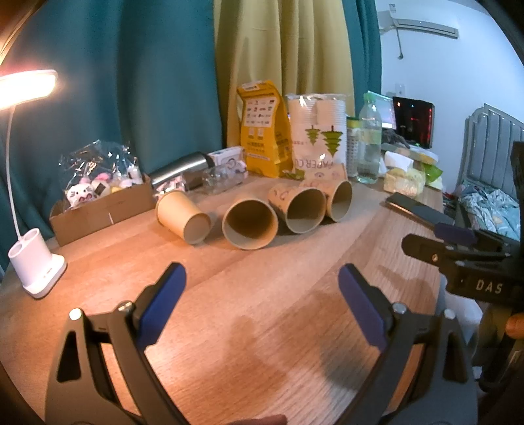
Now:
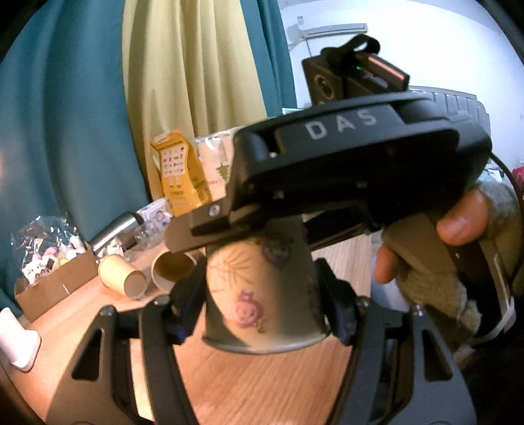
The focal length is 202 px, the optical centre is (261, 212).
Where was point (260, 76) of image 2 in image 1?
[352, 50]
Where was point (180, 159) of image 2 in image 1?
[267, 111]
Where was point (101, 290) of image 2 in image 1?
[151, 226]
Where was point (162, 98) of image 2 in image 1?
[254, 48]
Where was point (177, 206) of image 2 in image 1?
[251, 158]
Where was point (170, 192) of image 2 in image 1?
[247, 142]
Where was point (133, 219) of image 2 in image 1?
[203, 160]
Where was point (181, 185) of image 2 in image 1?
[263, 138]
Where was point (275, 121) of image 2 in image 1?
moved
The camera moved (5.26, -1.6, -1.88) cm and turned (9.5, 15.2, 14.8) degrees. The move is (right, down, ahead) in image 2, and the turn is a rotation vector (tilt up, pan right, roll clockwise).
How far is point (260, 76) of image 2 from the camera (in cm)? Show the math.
In image 1: (352, 50)
Lens distortion: too large to triangulate
Estimated depth ≈ 102.6 cm
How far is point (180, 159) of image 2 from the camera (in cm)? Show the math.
In image 1: (267, 111)
Lens distortion: too large to triangulate
Estimated depth ≈ 51.2 cm
